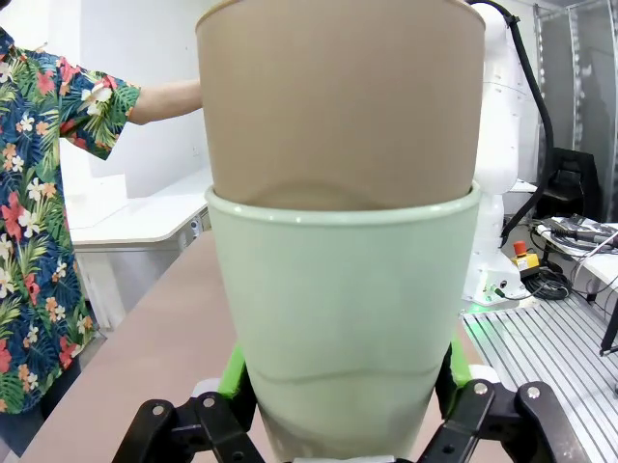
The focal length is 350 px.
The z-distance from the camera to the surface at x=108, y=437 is thirty-two centimetres.
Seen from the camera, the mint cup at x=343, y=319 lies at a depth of eight centimetres.
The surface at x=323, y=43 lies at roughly six centimetres from the camera.
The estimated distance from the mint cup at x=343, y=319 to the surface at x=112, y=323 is two hundred thirty-six centimetres.
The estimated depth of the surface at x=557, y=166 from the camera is two hundred thirty-nine centimetres.
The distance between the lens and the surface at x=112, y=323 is one hundred ninety-eight centimetres.
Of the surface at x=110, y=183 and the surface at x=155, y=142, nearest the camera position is the surface at x=110, y=183.
